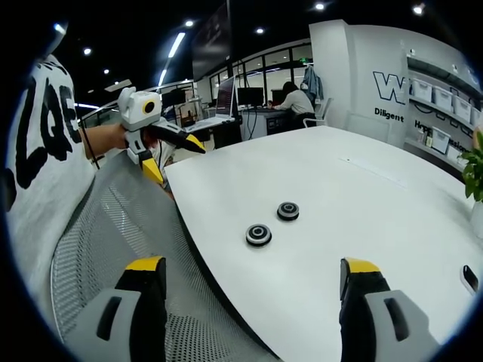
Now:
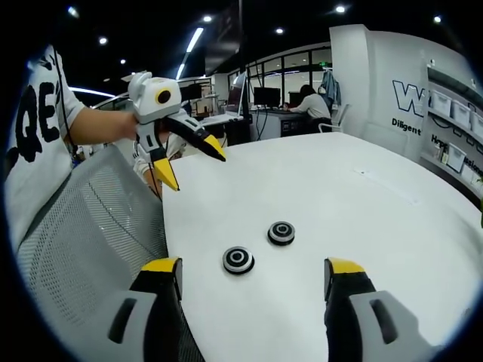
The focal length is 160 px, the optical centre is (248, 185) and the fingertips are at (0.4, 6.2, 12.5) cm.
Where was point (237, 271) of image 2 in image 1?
[259, 243]
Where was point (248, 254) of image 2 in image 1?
[266, 229]
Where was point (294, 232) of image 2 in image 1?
[298, 209]
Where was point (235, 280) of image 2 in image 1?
[257, 251]
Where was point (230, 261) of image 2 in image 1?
[252, 235]
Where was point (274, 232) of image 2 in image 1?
[282, 210]
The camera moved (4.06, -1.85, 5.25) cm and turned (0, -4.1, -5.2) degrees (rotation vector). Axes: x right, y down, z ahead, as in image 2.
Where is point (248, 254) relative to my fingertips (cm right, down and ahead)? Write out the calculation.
Match in image 1: (266, 229)
Lens distortion: small
Without the rotation = (266, 229) rotated by (0, 4.1, 5.2) degrees = (274, 231)
Shift in x = 274 - 248 = 26 px
Pixels from centre = 274 - 248 = 26 px
Depth = (focal length * move right - pixels from centre * move ahead) / shift = (160 * 4.06 - 26 * 5.25) / 26 = (649.6 - 136.5) / 26 = 513.1 / 26 = 19.7 cm
Right of the camera ≈ 0.0 cm
Down from the camera ≈ 9.1 cm
From the fingertips = (right, down, depth) - fingertips = (0.0, 9.1, 19.7) - (0.4, 6.2, 12.5) = (-0.4, 2.9, 7.2) cm
Between the fingers? no
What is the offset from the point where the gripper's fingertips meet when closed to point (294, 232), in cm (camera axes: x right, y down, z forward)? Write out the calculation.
Match in image 1: (298, 209)
Lens distortion: too large to triangulate
Estimated depth ≈ 23.9 cm
Right of the camera ≈ 7.3 cm
Down from the camera ≈ 7.5 cm
From the fingertips = (right, down, depth) - fingertips = (7.3, 7.5, 23.9) - (0.4, 6.2, 12.5) = (6.9, 1.3, 11.4) cm
Between the fingers? no
